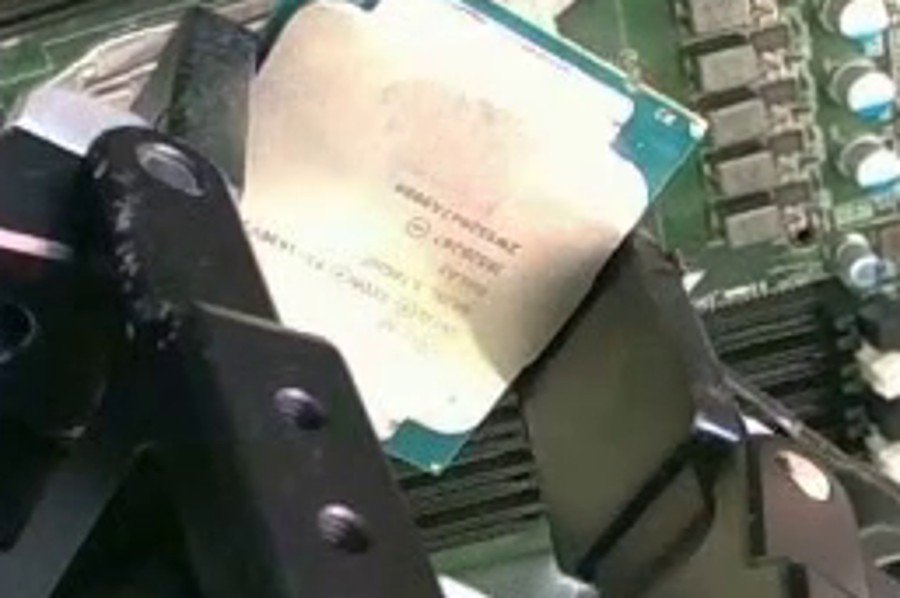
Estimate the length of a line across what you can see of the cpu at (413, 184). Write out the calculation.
True size ≈ 4.3 cm
Opposite edges: (256, 62), (571, 306)
Size in the image = sqrt((571 - 256)^2 + (306 - 62)^2) = 398 px
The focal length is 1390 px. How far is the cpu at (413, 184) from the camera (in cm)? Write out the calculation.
Depth = focal length * true size / size in the image = 1390 * 4.3 / 398 = 15.0 cm
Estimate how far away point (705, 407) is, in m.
0.126
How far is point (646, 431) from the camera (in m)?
0.131
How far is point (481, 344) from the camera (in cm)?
15.2
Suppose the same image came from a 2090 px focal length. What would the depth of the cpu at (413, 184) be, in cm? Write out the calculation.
Depth = focal length * true size / size in the image = 2090 * 4.3 / 398 = 22.6 cm
